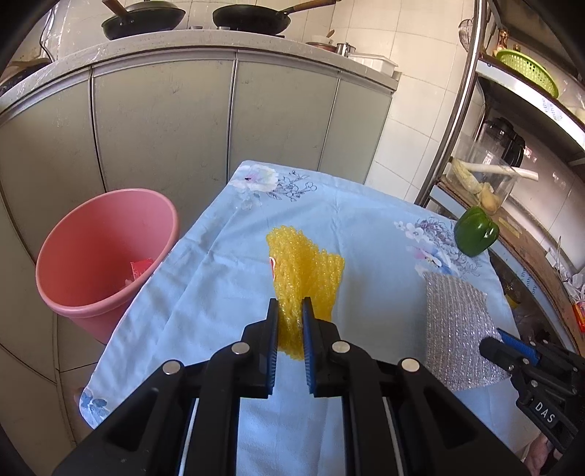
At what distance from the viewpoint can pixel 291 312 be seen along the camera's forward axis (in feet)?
0.368

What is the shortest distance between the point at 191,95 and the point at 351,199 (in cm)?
49.3

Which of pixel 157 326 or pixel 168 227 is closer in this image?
pixel 157 326

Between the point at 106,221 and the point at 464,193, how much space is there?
0.800 m

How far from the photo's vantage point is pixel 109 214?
0.277 meters

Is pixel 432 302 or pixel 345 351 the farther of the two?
pixel 432 302

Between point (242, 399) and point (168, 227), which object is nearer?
point (242, 399)

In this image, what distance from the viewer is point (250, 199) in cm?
31.3

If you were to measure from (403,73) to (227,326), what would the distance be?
118.1 cm

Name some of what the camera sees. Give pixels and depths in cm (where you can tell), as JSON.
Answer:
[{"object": "yellow mesh scrubber", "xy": [305, 276]}, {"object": "pink bucket", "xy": [105, 252], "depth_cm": 29.5}]

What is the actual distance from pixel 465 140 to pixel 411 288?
0.533m

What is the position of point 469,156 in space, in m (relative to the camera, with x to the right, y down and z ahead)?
(0.524, -0.268, 0.468)

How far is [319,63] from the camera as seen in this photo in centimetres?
56.2

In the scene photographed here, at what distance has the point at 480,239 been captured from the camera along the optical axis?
0.955 ft

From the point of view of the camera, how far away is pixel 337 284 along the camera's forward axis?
0.489 ft

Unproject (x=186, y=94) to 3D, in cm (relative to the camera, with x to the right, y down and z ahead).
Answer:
(-27.5, -40.1, 44.2)

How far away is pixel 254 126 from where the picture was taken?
0.627 metres

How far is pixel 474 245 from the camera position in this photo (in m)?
0.304
